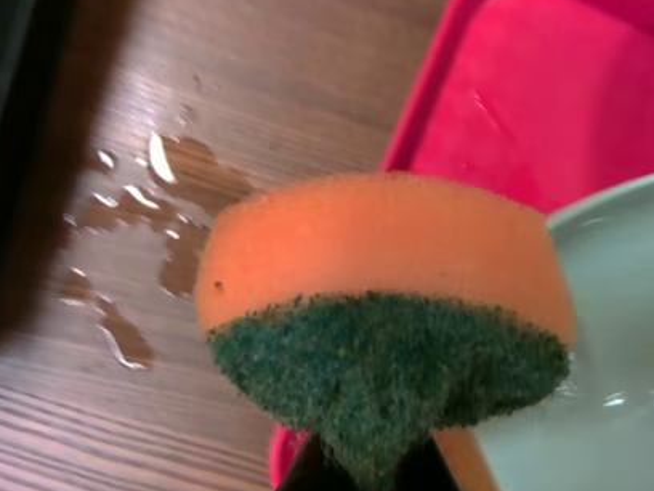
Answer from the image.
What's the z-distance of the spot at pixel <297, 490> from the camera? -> ~64 millimeters
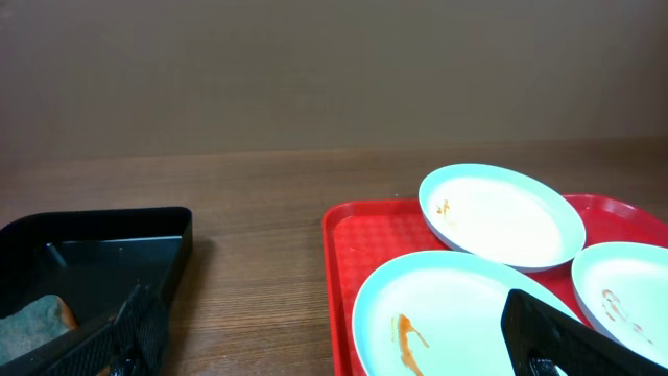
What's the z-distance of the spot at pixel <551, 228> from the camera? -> ~395 millimeters
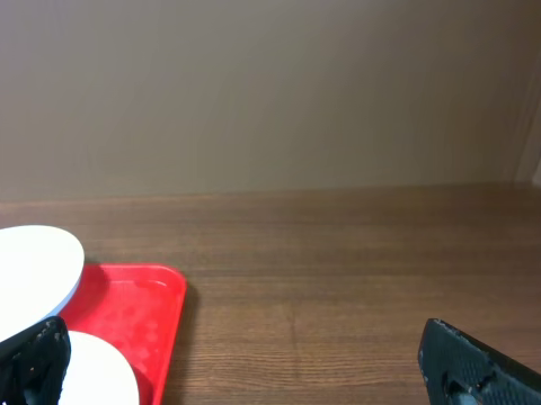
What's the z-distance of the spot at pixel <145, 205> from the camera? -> ~581 millimeters
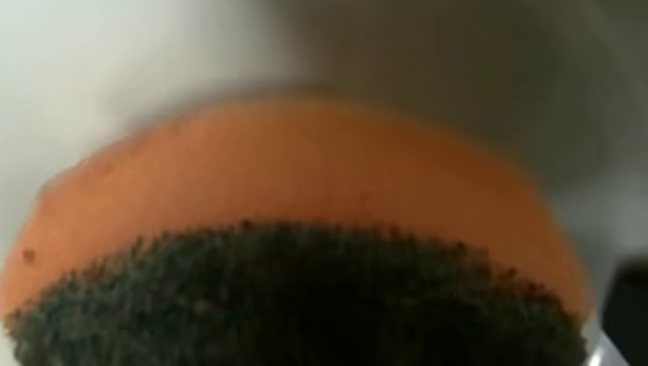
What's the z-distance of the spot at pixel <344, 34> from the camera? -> ~97 millimeters
